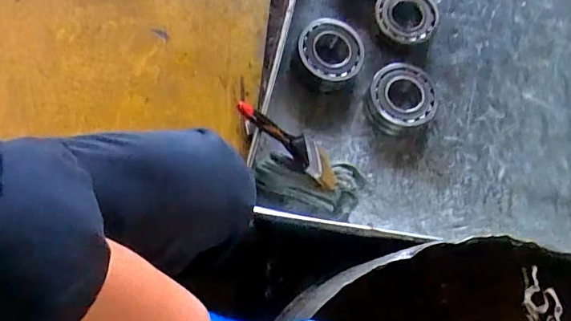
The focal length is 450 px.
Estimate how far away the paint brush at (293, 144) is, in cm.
66.4
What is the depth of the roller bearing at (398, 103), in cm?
76.5
